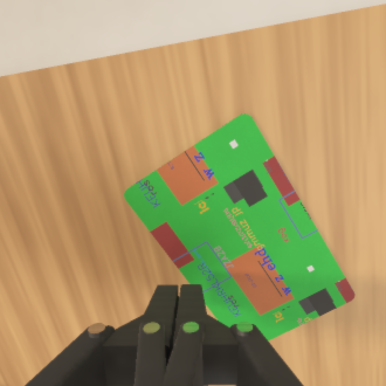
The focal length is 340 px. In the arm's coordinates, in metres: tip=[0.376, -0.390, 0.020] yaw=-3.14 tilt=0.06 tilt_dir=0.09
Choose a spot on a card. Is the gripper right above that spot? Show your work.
Card: at (241, 232)
Where the gripper would land: (184, 281)
Gap right in the picture ≈ 0.022 m
Gap up in the picture ≈ 0.022 m
Picture right, in the arm's axes = (cos(yaw), sin(yaw)) = (cos(-3.14), sin(-3.14)) = (-1.000, -0.002)
Picture up, in the arm's axes = (-sin(yaw), cos(yaw)) = (0.002, -1.000)
Move = gap right × picture right + gap up × picture up = 0.022 × (-1.000, -0.002) + 0.022 × (0.002, -1.000) = (-0.022, -0.022) m
Goal = tip + move = (0.376, -0.390) + (-0.022, -0.022) = (0.354, -0.412) m
Distance to move = √((-0.022)² + (-0.022)²) = 0.031 m
Lined up (within 0.02 m)? 0.031 ≥ 0.02, so no
